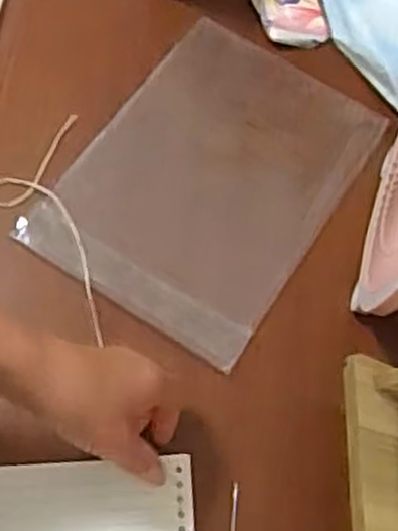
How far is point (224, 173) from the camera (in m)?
0.602
